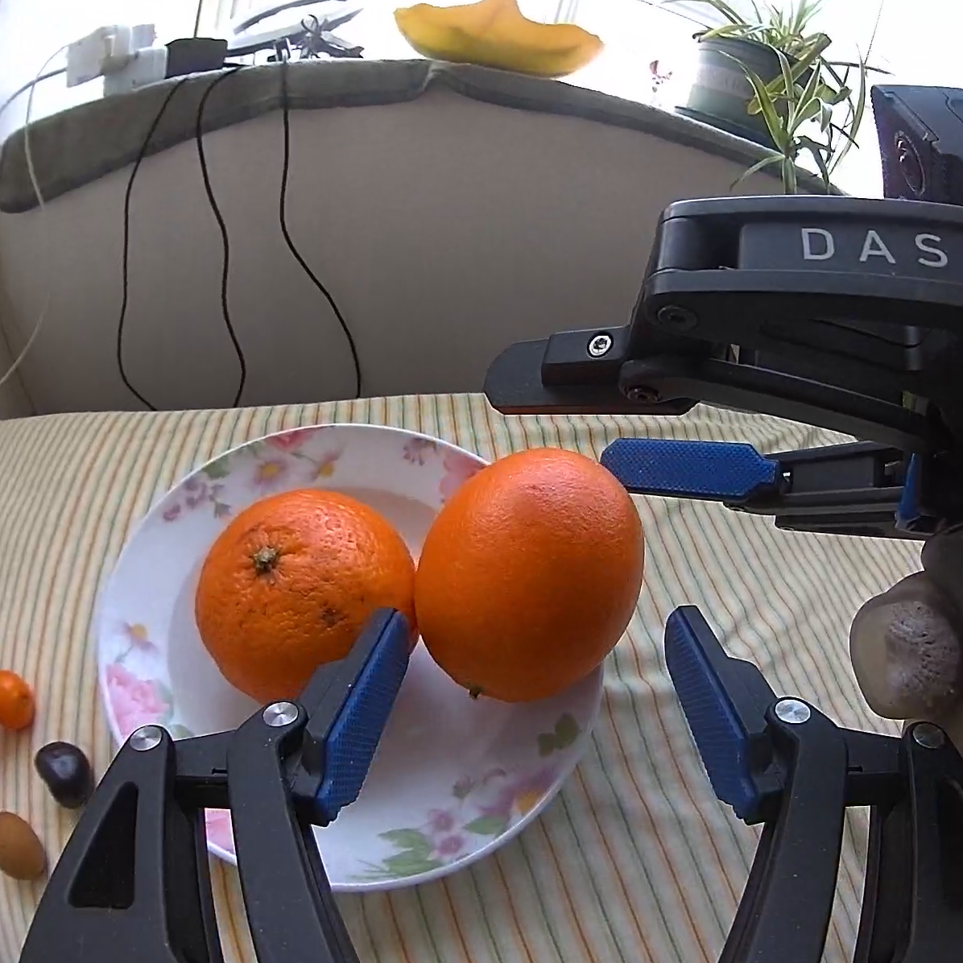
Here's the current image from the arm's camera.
how wide would u say the large orange at (x=529, y=577) is
In cm, please. Tell me briefly. The width of the large orange at (x=529, y=577) is 7.0 cm.
How far does the white flowered plate at (x=461, y=774) lie from the point of view of this shot? In cm, please. Tell me briefly. From the viewpoint of this photo, the white flowered plate at (x=461, y=774) is 13.2 cm away.
